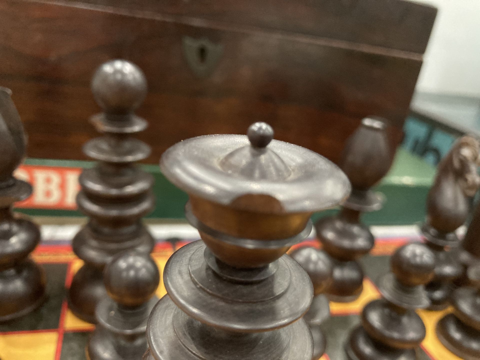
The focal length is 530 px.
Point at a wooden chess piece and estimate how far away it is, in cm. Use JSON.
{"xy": [112, 185], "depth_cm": 18.5}
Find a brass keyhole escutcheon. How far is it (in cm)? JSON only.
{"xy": [201, 55], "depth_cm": 22.4}
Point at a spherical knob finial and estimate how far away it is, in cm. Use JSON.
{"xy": [119, 87], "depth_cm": 17.0}
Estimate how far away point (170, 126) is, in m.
0.238
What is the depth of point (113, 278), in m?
0.159
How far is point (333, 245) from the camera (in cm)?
21.1
